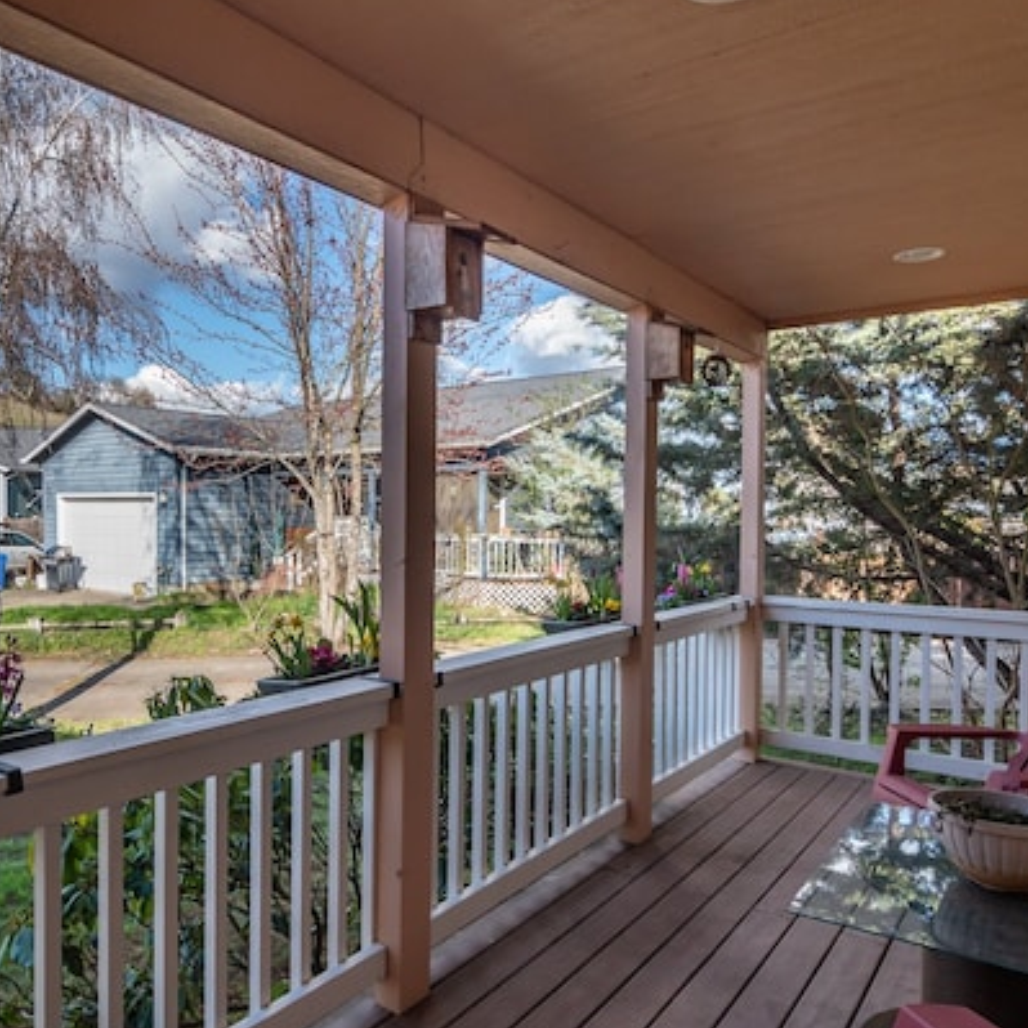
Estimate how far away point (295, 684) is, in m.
2.354
